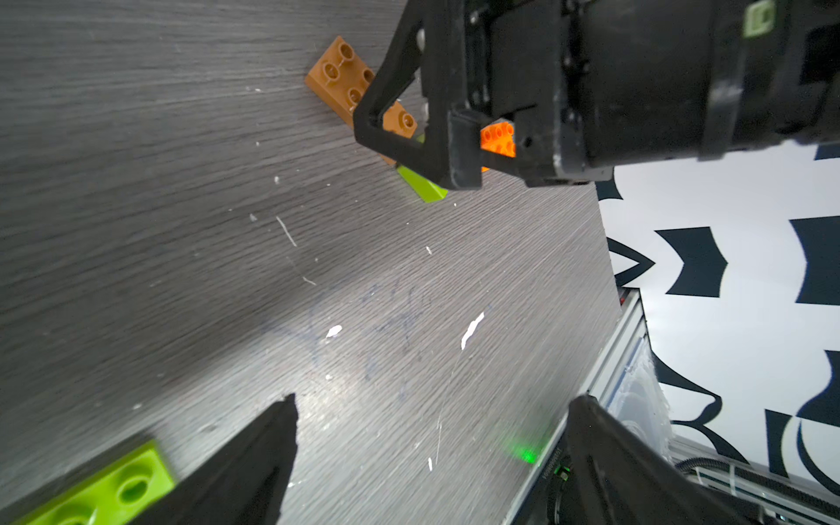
1. To get the lime green brick seen at 112,496 straight ahead of the gripper, up or down in its camera view?
down
2. I need to line up with the lime green brick seen at 112,496. How far sideways? I need it in centimeters. Round it.
left by 11
